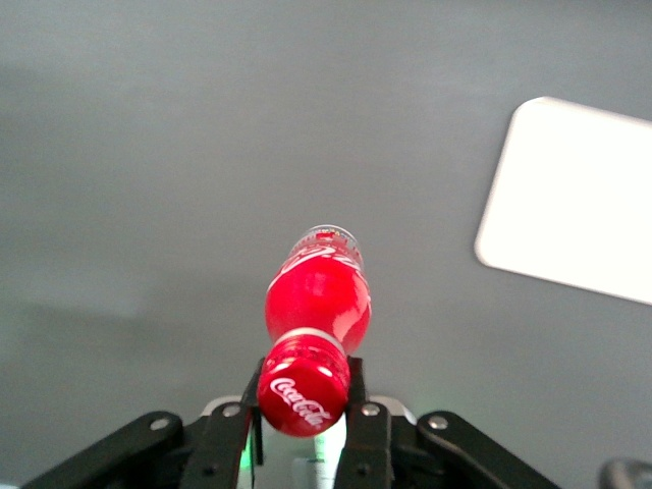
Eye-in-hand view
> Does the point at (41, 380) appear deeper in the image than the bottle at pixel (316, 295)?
yep
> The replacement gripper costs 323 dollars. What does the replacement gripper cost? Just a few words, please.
323 dollars
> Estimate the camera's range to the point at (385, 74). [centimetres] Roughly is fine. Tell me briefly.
The point at (385, 74) sits about 58 centimeters away.
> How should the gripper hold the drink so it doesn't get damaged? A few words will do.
Gently but firmly, without crushing it
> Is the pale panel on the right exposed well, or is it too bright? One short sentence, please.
It's very bright and looks washed out, with almost no surface detail.
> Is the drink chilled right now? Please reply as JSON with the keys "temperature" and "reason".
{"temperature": null, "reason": "The photo can't show how cold or warm the drink is."}
